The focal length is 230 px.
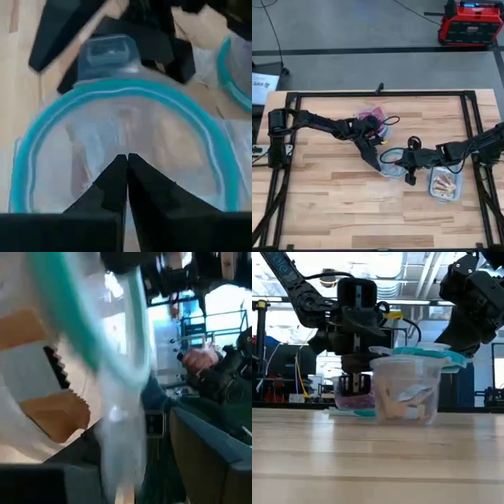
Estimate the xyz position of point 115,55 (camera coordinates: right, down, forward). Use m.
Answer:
(-0.007, -0.042, 0.136)

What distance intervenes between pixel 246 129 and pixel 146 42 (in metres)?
0.141

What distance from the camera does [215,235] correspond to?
3.8 centimetres

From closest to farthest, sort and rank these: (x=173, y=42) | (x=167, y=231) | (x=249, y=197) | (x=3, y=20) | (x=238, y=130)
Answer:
(x=167, y=231) < (x=173, y=42) < (x=249, y=197) < (x=238, y=130) < (x=3, y=20)

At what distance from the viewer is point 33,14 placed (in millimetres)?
358

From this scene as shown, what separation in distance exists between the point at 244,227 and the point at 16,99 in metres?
0.272

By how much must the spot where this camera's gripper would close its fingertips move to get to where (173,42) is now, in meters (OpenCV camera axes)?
(0.033, -0.081, 0.062)

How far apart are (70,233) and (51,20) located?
0.118m

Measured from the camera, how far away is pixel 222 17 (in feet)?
1.087

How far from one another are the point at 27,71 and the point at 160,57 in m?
0.200

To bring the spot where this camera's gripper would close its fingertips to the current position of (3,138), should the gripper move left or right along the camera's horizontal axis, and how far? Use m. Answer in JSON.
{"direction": "left", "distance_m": 0.132}

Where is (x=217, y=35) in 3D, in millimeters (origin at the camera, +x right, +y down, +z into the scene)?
(120, -120, 310)

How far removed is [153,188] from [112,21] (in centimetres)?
12.0

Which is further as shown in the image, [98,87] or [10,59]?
[10,59]

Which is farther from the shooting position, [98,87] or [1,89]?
[1,89]

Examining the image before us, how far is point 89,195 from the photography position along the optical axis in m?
0.066

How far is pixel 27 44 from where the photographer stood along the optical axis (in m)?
0.317

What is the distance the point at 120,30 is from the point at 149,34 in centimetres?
2.1

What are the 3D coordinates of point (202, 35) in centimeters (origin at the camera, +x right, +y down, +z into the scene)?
(10.1, -12.1, 31.2)

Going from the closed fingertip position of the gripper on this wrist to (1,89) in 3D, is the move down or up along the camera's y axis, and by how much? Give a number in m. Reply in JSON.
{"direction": "up", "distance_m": 0.064}

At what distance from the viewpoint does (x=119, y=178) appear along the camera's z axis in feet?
0.258

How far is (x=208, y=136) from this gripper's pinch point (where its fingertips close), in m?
0.048

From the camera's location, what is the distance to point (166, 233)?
5.8cm

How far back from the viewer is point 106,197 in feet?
0.213

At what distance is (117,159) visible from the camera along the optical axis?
10.0cm

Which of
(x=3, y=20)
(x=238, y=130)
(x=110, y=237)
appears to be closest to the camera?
(x=110, y=237)

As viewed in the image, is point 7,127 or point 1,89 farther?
point 1,89
